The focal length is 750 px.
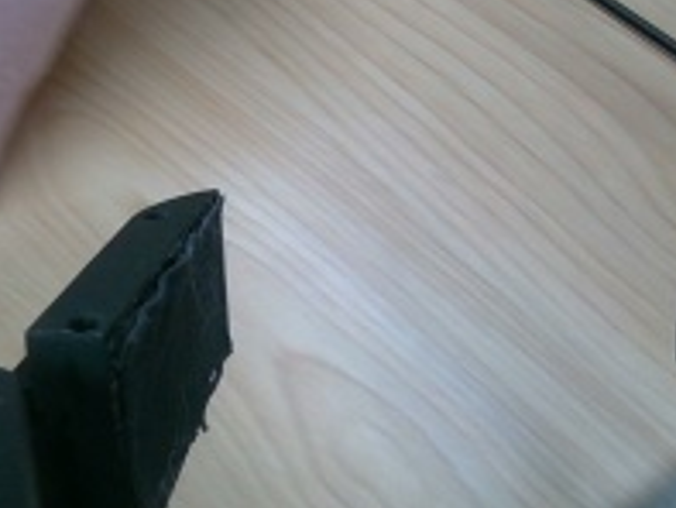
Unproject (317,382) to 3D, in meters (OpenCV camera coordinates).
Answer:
(-0.004, 0.028, 0.168)

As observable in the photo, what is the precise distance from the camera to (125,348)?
6.9 cm

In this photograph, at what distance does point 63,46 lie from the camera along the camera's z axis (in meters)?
0.222

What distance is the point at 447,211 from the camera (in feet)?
0.603

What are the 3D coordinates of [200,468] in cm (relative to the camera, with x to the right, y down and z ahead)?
(-2.8, 4.4, 16.2)

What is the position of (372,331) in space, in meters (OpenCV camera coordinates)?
(0.008, 0.017, 0.172)

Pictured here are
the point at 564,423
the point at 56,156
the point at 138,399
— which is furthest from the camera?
the point at 56,156

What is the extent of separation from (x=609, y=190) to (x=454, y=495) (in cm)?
8.3

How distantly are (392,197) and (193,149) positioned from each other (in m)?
0.055

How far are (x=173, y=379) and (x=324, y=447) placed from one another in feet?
0.283

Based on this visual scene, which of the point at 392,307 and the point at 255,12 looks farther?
the point at 255,12

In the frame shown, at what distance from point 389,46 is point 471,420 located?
10.8cm

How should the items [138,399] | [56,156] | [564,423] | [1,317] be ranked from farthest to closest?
1. [56,156]
2. [1,317]
3. [564,423]
4. [138,399]

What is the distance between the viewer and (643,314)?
167 millimetres

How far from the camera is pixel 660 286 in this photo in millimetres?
169

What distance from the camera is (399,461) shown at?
0.520 ft

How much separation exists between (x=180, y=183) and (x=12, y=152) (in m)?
0.049

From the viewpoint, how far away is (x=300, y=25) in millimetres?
217

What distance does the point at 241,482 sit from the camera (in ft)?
0.526

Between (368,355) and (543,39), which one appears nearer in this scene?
(368,355)

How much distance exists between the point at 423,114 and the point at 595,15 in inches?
2.43

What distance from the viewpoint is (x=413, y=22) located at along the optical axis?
8.38 inches
